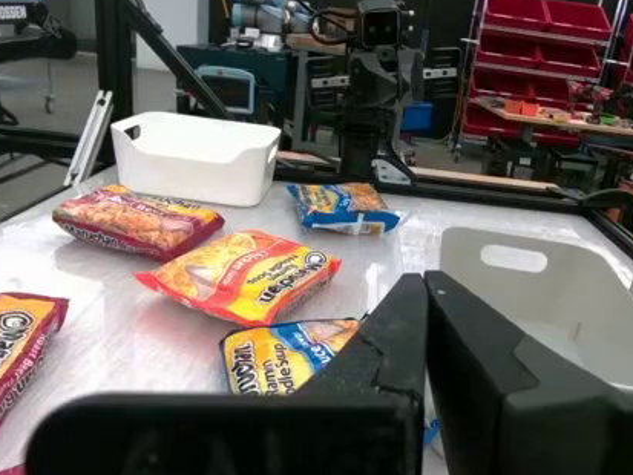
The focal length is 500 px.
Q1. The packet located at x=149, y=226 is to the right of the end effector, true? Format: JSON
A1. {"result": false}

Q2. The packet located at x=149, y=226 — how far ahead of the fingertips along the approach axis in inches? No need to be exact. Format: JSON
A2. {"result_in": 13}

